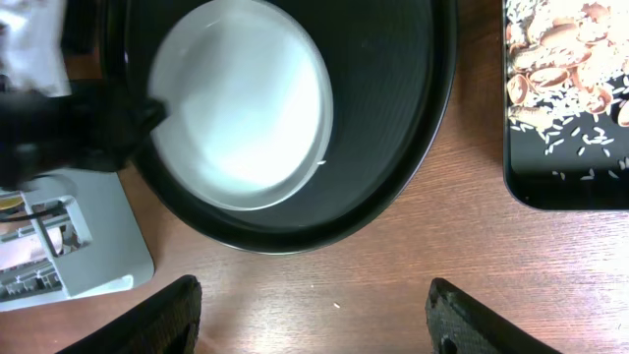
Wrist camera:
| sensor-to-pixel (580, 127) distance | 8.3 in. |
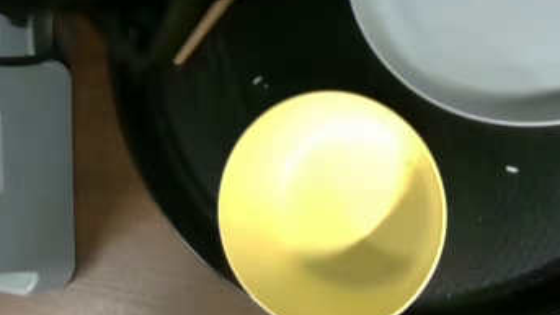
| sensor-to-pixel (387, 69) distance | 11.7 in. |
